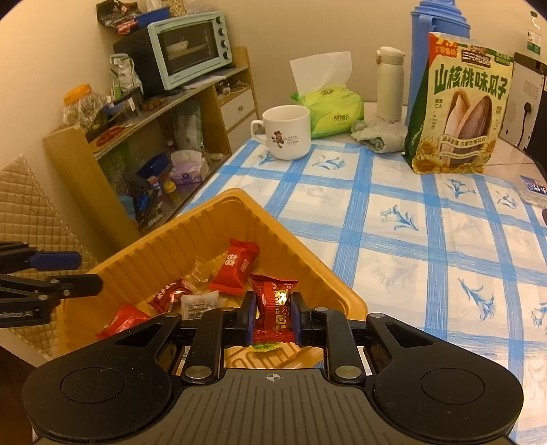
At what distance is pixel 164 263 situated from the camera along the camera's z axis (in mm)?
282

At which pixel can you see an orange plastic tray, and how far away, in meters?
(239, 195), 0.290 meters

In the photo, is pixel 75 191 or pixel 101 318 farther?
pixel 75 191

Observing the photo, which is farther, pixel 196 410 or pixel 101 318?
pixel 101 318

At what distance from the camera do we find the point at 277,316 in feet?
0.419

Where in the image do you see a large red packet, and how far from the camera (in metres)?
(236,270), 0.265 metres

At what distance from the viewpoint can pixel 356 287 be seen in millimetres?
263

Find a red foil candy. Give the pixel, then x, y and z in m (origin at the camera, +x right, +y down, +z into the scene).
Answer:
[275, 308], at (0.002, 0.037, 0.129)

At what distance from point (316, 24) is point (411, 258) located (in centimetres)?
104.0

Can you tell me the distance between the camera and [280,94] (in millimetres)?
1116

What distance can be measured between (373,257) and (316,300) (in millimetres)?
110

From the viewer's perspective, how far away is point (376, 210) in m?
0.336

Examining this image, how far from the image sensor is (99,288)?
19.0 cm

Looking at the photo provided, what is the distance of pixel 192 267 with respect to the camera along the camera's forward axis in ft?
0.994

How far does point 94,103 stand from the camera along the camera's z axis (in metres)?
0.631

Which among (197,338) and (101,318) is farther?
(101,318)

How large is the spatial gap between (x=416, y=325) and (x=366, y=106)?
612 millimetres

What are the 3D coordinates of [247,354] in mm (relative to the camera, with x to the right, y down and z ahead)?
(-25, 113, 229)

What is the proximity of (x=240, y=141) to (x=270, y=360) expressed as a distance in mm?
1122

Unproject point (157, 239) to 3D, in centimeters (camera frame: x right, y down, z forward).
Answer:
(-12.9, 0.3, 26.8)
